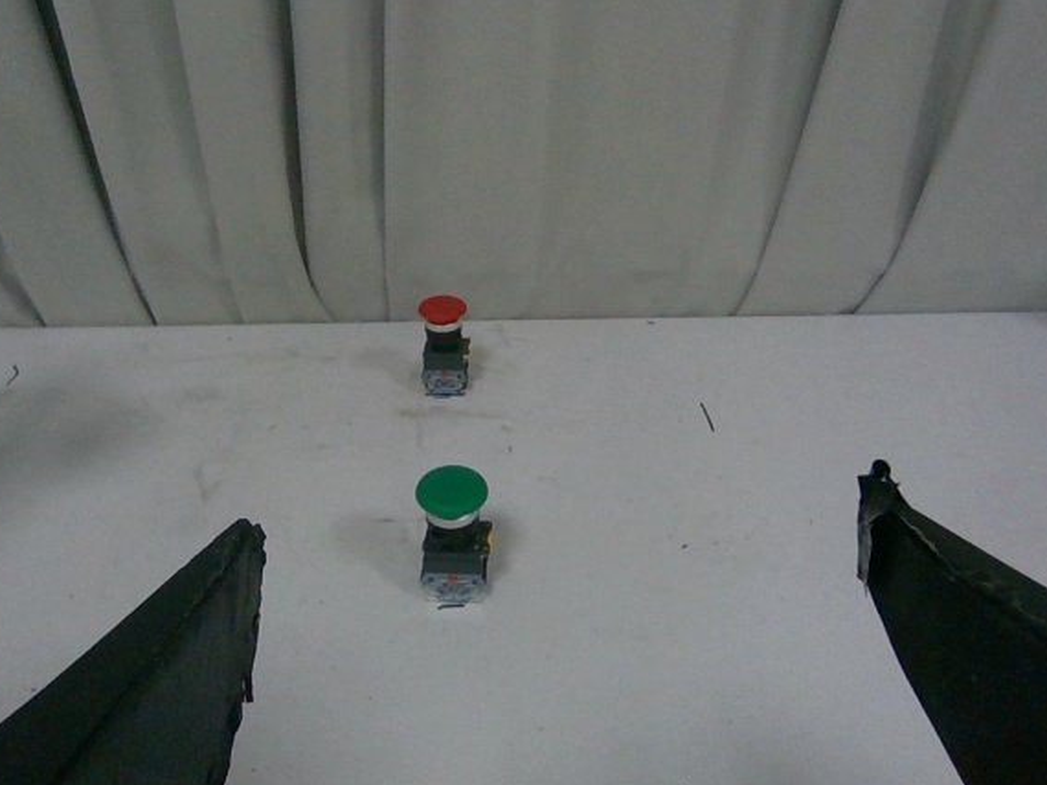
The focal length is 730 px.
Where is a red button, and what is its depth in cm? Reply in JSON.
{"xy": [441, 346], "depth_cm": 57.2}
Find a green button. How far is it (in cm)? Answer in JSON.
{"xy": [452, 532], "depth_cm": 38.3}
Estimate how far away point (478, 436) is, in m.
0.550
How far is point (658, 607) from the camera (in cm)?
41.2
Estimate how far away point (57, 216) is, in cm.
62.2
